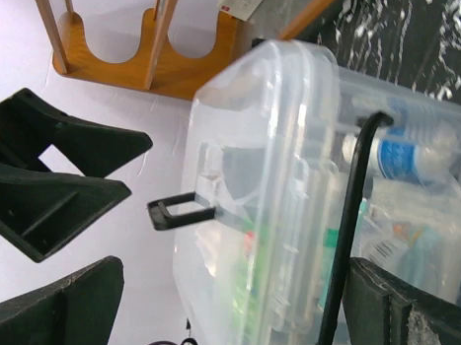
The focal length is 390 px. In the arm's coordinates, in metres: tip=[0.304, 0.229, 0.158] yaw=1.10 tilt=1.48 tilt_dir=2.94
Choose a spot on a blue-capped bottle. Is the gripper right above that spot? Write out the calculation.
Blue-capped bottle: pixel (400, 159)
Spot straight below the gripper: (279, 267)
Gap right in the image: about 0.028 m
Gap up in the image: about 0.044 m
Image right, in the arm's axes = (cos(yaw), sin(yaw)) = (cos(1.10), sin(1.10)) = (0.454, 0.891)
Image up, in the arm's axes = (-sin(yaw), cos(yaw)) = (-0.891, 0.454)
Move = gap right * image right + gap up * image up = 0.028 * (0.454, 0.891) + 0.044 * (-0.891, 0.454) = (-0.026, 0.045) m
New position = tip + move = (0.304, 0.229) + (-0.026, 0.045) = (0.278, 0.274) m
Length of the move = sqrt((-0.026)^2 + 0.045^2) = 0.052 m
Lined up (within 0.02 m)? 0.052 >= 0.02, so no
